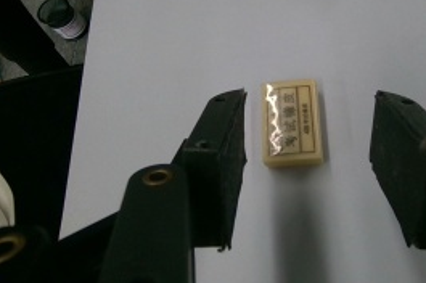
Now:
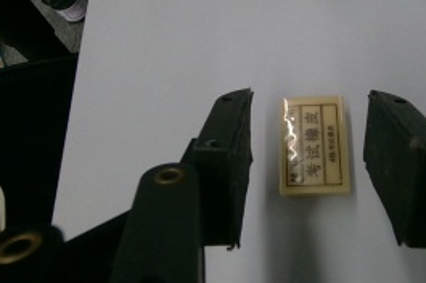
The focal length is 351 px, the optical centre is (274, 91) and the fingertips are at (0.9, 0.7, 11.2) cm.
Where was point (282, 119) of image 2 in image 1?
[264, 100]
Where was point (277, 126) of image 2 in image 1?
[261, 109]
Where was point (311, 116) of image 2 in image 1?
[288, 96]
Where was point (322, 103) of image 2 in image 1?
[297, 85]
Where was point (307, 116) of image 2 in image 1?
[285, 96]
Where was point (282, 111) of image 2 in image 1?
[264, 93]
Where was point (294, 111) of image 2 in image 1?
[274, 93]
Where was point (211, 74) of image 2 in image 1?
[203, 71]
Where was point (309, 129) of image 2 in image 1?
[286, 107]
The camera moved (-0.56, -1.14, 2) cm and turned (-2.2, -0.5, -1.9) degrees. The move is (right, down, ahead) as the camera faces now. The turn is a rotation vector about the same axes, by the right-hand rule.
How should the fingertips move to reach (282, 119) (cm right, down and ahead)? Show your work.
Match in image 1: (264, 100)
Lens distortion: small
With the camera's turn undone = (264, 100) rotated by (2.2, 0.5, 1.9) degrees = (267, 86)
Disparity in y = 86 - 119 = -33 px
Pixels from centre = 86 - 91 = -5 px
Depth = (focal length * move down - pixels from centre * move ahead) / disparity = (351 * (-1.14) - (-5) * 2) / (-33) = (-400.14 - (-10)) / (-33) = -390.14 / (-33) = 11.8 cm
Right of the camera = (x - centre x) * depth / focal length = (282 - 274) * 11.8 / 351 = 0.3 cm
Down from the camera = (y - centre y) * depth / focal length = (119 - 91) * 11.8 / 351 = 0.9 cm
Offset = (right, down, depth) - fingertips = (0.3, 0.9, 11.8) - (0.9, 0.7, 11.2) = (-0.6, 0.2, 0.6) cm
Between the fingers? yes
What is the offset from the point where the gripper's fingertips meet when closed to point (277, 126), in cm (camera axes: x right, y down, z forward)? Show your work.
Match in image 1: (261, 109)
Lens distortion: small
With the camera's turn undone = (261, 109) rotated by (2.2, 0.5, 1.9) degrees = (264, 95)
Disparity in y = 95 - 126 = -31 px
Pixels from centre = 95 - 91 = 4 px
Depth = (focal length * move down - pixels from centre * move ahead) / disparity = (351 * (-1.14) - 4 * 2) / (-31) = (-400.14 - 8) / (-31) = -408.14 / (-31) = 13.2 cm
Right of the camera = (x - centre x) * depth / focal length = (277 - 274) * 13.2 / 351 = 0.1 cm
Down from the camera = (y - centre y) * depth / focal length = (126 - 91) * 13.2 / 351 = 1.3 cm
Offset = (right, down, depth) - fingertips = (0.1, 1.3, 13.2) - (0.9, 0.7, 11.2) = (-0.8, 0.6, 2.0) cm
Between the fingers? no
